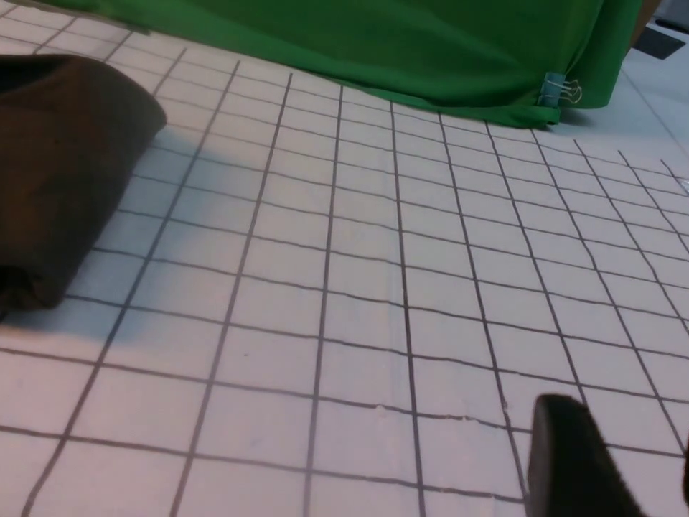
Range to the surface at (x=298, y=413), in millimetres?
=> Estimated at 293 millimetres.
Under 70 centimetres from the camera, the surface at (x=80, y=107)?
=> Yes
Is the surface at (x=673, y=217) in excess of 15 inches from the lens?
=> Yes
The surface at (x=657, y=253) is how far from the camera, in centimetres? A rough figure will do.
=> About 47 centimetres.
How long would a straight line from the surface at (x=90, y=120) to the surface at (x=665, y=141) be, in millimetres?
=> approx 566 millimetres
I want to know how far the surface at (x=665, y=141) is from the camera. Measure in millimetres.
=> The camera is 673 millimetres from the surface at (x=665, y=141).
